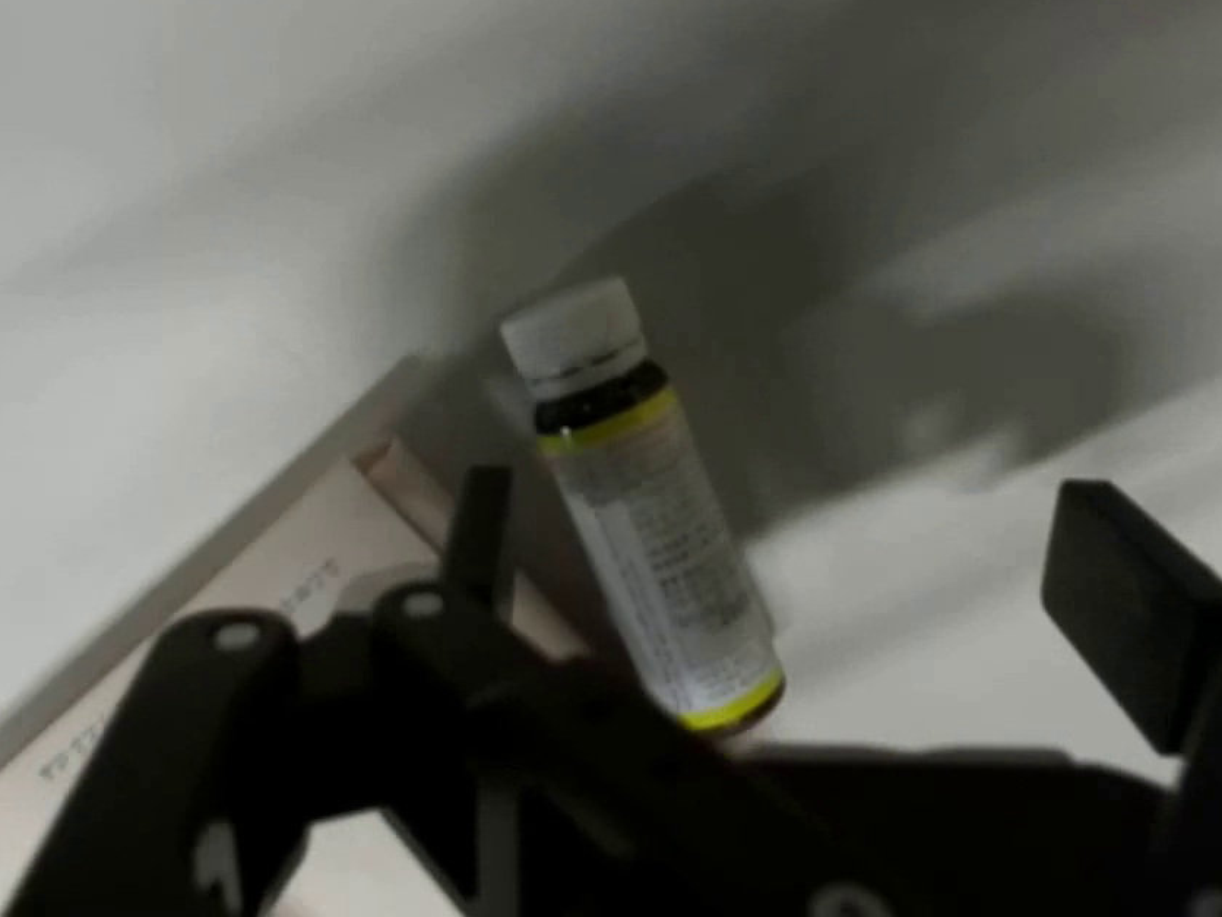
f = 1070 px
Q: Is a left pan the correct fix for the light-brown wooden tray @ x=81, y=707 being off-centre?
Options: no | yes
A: yes
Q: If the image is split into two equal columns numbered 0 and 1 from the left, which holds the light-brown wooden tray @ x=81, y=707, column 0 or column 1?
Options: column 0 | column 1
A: column 0
